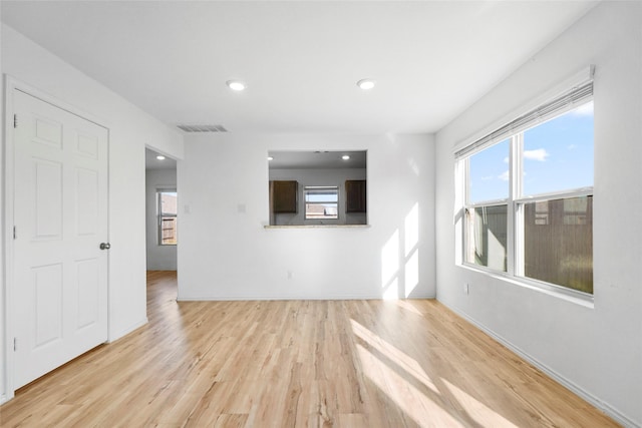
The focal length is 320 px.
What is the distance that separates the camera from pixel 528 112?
100 inches

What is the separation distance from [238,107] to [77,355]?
2807 mm

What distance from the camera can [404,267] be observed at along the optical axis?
4.68 meters

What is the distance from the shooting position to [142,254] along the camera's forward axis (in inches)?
143

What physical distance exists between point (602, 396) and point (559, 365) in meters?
0.34

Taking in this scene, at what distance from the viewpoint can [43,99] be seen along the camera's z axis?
2355 millimetres

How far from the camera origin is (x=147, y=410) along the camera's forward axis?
1.92 meters

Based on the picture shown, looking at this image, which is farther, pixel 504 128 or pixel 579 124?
pixel 504 128

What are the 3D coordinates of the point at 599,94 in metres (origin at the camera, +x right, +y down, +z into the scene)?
(1.70, -0.73, 1.93)

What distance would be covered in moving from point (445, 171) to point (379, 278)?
1777 mm

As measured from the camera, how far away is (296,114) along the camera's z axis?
151 inches

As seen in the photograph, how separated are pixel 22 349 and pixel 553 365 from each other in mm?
3719

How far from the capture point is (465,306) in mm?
3660

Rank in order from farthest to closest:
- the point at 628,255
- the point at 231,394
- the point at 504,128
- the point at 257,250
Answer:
the point at 257,250
the point at 504,128
the point at 231,394
the point at 628,255

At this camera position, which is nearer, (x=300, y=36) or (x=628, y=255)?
(x=628, y=255)

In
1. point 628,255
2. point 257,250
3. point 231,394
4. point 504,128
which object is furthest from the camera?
point 257,250

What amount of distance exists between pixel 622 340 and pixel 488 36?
2066 mm

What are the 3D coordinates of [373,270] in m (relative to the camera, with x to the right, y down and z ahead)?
(0.78, 0.83, 4.69)

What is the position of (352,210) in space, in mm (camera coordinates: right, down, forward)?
(722, -69, 7223)

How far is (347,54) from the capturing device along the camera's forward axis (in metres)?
2.45

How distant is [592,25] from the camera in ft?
6.42

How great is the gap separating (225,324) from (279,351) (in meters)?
1.05

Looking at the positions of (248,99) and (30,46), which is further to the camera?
(248,99)
